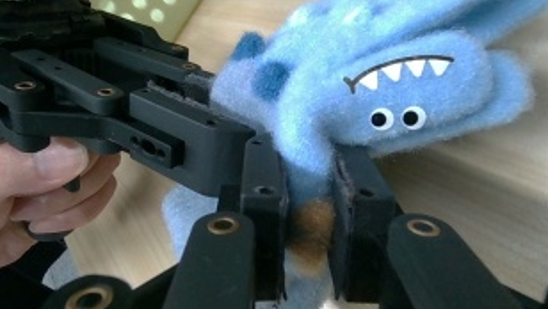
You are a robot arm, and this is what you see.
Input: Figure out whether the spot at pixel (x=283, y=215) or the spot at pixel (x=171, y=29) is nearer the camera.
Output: The spot at pixel (x=283, y=215)
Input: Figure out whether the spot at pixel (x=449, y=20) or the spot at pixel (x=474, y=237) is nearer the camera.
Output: The spot at pixel (x=449, y=20)
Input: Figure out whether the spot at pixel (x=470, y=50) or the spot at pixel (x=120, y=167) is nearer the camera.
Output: The spot at pixel (x=470, y=50)
